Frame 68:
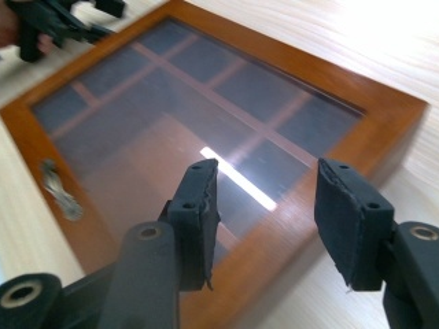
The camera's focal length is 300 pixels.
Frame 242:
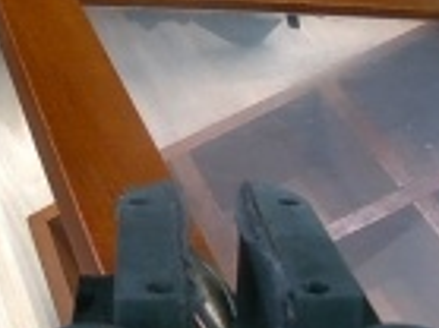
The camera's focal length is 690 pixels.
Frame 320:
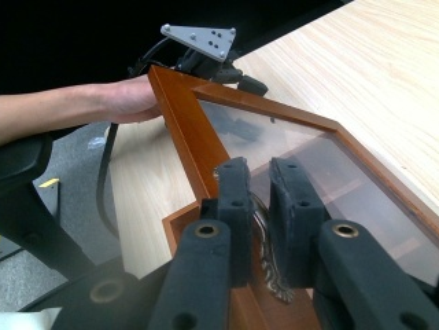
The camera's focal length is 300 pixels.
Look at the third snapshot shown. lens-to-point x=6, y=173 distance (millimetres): 355
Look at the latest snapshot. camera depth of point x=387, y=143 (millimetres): 329
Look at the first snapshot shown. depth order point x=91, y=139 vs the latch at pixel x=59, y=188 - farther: point x=91, y=139
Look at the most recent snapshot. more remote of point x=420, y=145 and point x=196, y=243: point x=420, y=145
